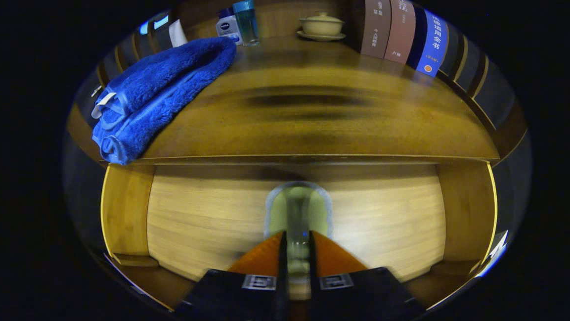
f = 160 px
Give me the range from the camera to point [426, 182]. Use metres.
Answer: approximately 0.168 m
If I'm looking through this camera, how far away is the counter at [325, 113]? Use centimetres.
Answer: approximately 9.0 cm
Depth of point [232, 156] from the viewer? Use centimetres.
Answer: approximately 7.9 cm
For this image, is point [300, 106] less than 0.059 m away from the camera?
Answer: no
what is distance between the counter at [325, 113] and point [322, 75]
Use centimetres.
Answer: approximately 5.5 cm
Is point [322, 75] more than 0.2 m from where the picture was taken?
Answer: no
